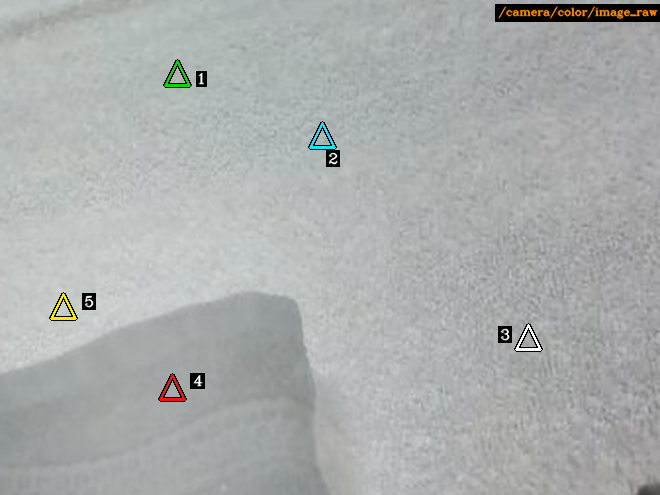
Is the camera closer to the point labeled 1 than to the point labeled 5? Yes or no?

No.

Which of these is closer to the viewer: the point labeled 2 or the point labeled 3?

point labeled 3

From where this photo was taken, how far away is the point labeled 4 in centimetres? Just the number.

30.3

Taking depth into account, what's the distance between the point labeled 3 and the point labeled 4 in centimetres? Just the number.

9.6

